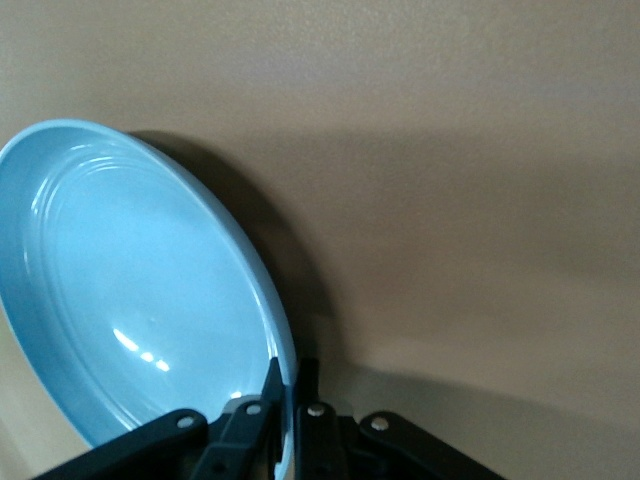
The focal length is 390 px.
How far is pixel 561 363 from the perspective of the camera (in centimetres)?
11.9

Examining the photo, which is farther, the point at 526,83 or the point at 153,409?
the point at 153,409

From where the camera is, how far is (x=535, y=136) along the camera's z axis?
102 millimetres

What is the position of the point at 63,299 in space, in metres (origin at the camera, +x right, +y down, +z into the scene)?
(-0.154, 0.035, 0.228)

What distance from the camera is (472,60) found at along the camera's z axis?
103 mm

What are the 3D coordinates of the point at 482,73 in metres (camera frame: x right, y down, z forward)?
(0.043, -0.045, 0.103)

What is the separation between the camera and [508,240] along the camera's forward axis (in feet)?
0.374

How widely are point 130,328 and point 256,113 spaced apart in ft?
0.478

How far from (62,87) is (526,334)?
0.746ft

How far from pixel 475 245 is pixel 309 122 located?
0.221 feet

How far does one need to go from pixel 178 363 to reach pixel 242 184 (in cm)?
11.0

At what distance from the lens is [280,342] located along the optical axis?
13.7 centimetres

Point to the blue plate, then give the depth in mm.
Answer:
(130, 289), 201 mm

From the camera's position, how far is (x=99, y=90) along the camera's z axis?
0.175m

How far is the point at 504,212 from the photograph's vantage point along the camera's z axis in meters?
0.112

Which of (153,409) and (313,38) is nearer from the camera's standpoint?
(313,38)

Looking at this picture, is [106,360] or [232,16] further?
[106,360]

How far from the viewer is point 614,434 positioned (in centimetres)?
11.8
